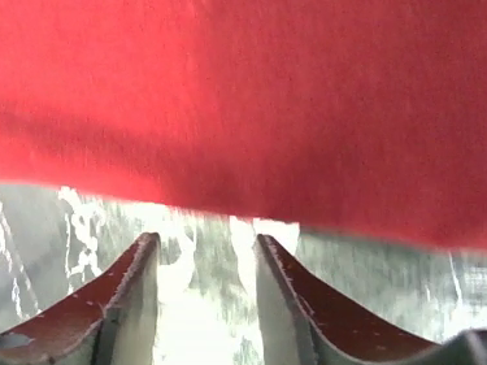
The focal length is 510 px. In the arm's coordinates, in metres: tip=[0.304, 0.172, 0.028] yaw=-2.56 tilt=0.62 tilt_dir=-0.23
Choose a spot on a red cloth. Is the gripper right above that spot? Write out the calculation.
Red cloth: pixel (355, 47)
Going straight down, the gripper lands at: (228, 221)
Error right in the picture: about 0.034 m
Error up in the picture: about 0.058 m
Picture right, in the arm's axes = (cos(yaw), sin(yaw)) = (cos(-2.56), sin(-2.56)) = (-0.836, -0.549)
Picture up, in the arm's axes = (-sin(yaw), cos(yaw)) = (0.549, -0.836)
Move = error right * picture right + error up * picture up = 0.034 * (-0.836, -0.549) + 0.058 * (0.549, -0.836) = (0.003, -0.067) m
Goal = tip + move = (0.304, 0.172) + (0.003, -0.067) = (0.307, 0.105) m
Distance to move = sqrt(0.003^2 + (-0.067)^2) = 0.067 m
Lined up (within 0.02 m)? 0.067 >= 0.02, so no
